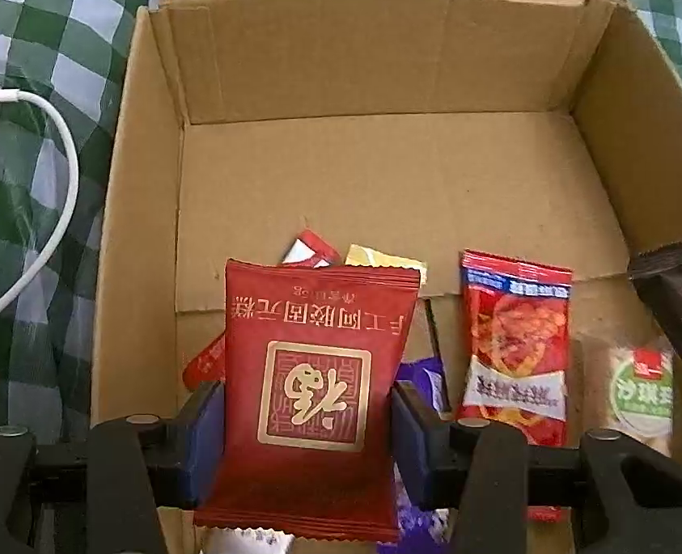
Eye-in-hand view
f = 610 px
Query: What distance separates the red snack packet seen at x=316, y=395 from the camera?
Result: Approximately 15.1 centimetres
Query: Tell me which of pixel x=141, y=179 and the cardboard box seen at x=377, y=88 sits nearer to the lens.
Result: Pixel x=141, y=179
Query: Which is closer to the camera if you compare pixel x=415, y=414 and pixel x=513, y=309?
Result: Pixel x=415, y=414
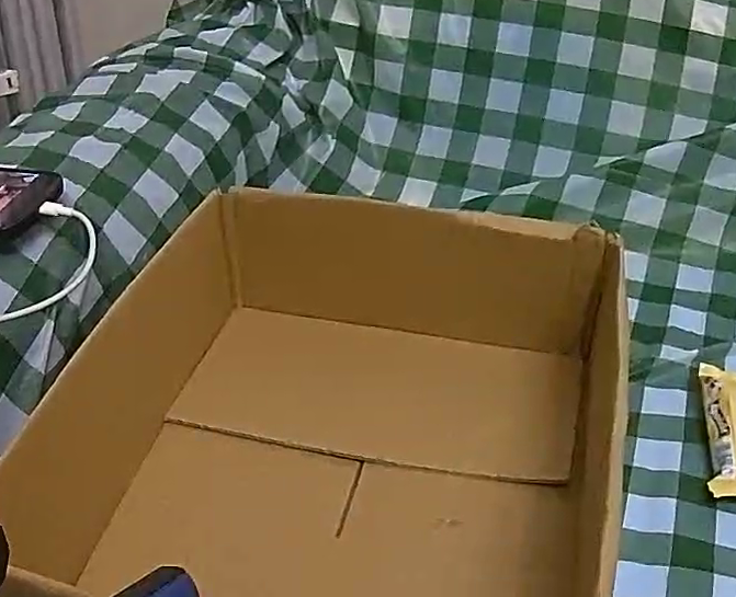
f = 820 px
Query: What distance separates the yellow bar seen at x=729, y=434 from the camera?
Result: Approximately 50.4 centimetres
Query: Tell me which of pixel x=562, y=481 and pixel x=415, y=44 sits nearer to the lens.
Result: Pixel x=562, y=481
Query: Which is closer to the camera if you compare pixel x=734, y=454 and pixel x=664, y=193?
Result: Pixel x=734, y=454
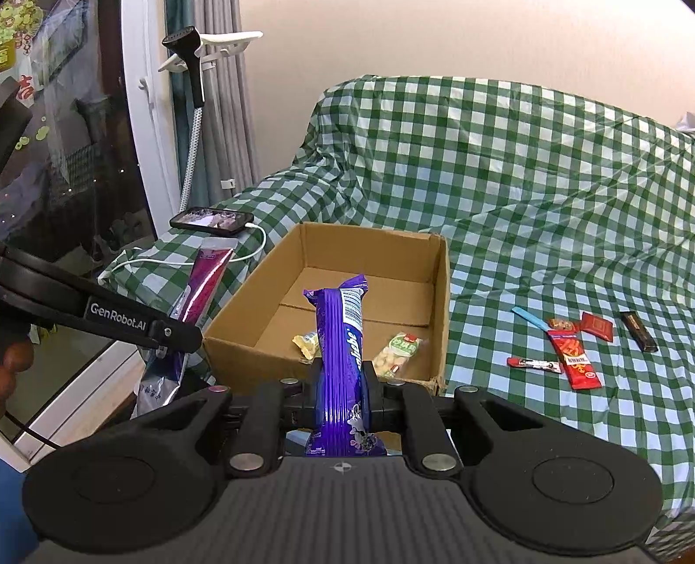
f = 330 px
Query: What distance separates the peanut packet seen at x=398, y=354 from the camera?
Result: Approximately 42.6 centimetres
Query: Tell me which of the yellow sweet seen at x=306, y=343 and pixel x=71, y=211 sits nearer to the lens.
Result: The yellow sweet seen at x=306, y=343
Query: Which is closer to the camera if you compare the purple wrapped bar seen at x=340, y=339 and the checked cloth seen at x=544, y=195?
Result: The purple wrapped bar
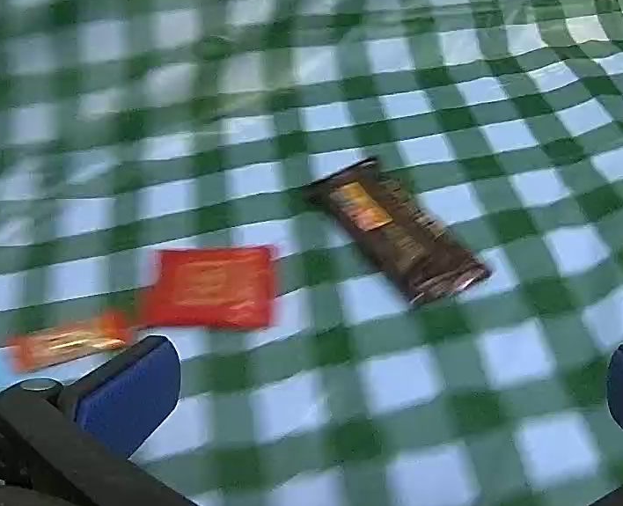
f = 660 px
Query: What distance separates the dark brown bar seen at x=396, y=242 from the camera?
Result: Approximately 36.3 centimetres
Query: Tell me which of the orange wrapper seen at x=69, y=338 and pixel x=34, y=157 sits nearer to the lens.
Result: The orange wrapper seen at x=69, y=338
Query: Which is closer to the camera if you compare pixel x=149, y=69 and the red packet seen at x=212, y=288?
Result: The red packet seen at x=212, y=288
